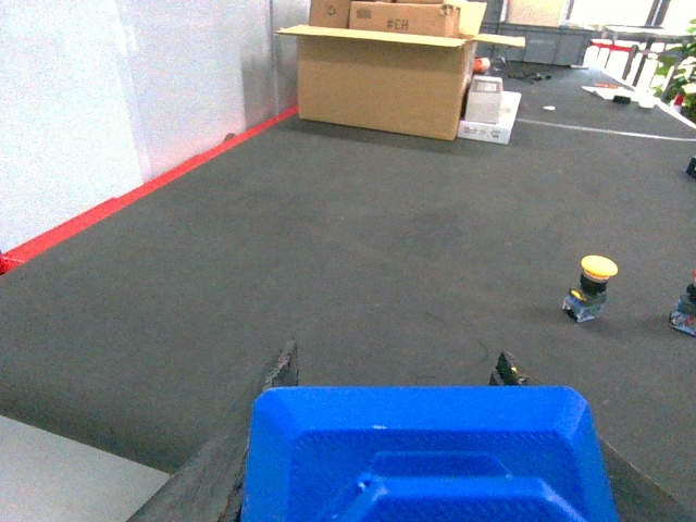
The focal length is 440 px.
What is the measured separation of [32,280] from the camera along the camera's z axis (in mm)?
587

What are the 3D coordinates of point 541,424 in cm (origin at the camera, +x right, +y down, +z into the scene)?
(2.5, 2.1, 6.1)

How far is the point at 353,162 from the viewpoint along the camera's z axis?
3.370 feet

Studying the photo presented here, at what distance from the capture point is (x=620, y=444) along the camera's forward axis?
1.334 feet

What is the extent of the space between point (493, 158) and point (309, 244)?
636 mm

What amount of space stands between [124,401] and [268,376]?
41.9 cm

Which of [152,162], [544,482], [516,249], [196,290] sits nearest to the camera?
[544,482]

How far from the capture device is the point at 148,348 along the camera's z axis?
0.490 metres

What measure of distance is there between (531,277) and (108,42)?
81.4cm

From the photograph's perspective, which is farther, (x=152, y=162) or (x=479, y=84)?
(x=479, y=84)

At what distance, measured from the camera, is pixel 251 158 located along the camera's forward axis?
1019 mm

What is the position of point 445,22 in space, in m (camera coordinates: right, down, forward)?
(0.215, -0.623, 1.087)

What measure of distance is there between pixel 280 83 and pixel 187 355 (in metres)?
1.109

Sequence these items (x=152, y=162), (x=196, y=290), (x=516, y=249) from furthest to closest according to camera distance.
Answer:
(x=152, y=162) → (x=516, y=249) → (x=196, y=290)

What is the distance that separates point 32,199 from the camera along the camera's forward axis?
0.689 metres

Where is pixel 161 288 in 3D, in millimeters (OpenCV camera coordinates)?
(-262, 22, 583)

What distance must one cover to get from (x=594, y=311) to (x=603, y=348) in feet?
0.178

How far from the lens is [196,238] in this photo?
70.2cm

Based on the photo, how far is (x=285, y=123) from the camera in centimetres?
128.1

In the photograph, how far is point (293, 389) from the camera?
0.217 feet

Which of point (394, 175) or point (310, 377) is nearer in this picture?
point (310, 377)

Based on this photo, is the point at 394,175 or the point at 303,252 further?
the point at 394,175

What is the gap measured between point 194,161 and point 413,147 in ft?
1.788
